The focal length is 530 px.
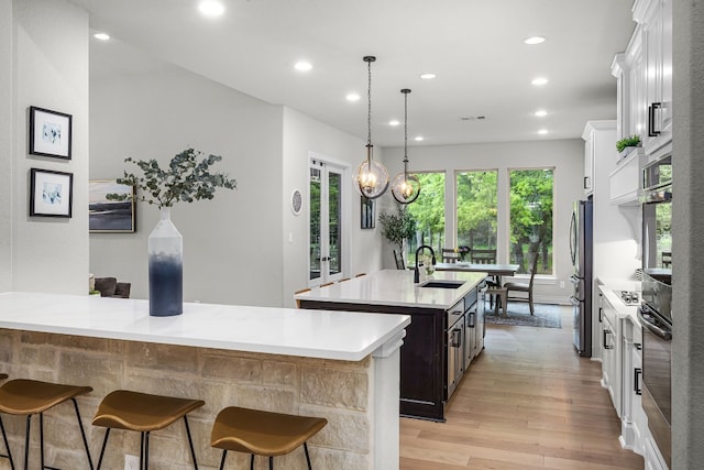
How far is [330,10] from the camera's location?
11.3ft

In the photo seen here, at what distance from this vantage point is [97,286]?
519 cm

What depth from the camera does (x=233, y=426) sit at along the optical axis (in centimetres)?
181

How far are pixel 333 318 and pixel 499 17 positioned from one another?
250 cm

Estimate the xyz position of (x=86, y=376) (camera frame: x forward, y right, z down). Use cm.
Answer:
(231, -116, 62)

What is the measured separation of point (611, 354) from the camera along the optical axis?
399cm

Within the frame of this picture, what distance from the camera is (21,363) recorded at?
2.47 meters

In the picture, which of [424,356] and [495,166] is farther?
[495,166]

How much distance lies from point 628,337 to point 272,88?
13.0 feet

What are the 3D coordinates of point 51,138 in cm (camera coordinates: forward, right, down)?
(304, -173, -56)

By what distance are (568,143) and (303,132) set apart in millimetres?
4846

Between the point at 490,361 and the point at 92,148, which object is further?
the point at 92,148

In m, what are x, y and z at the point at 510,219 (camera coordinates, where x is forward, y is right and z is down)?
(9.38, 2.81, -0.27)

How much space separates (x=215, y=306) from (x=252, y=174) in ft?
13.5

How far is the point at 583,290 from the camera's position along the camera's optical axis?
5434 millimetres

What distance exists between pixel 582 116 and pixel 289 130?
3.80m

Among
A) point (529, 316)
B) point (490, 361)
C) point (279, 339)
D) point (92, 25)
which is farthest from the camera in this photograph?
point (529, 316)

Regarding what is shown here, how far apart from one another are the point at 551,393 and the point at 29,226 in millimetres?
3956

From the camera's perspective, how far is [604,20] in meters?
3.59

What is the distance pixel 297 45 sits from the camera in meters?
4.11

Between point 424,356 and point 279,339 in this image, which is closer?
point 279,339

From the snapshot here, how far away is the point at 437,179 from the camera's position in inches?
391

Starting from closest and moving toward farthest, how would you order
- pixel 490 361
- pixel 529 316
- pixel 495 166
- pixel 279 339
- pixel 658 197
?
1. pixel 279 339
2. pixel 658 197
3. pixel 490 361
4. pixel 529 316
5. pixel 495 166
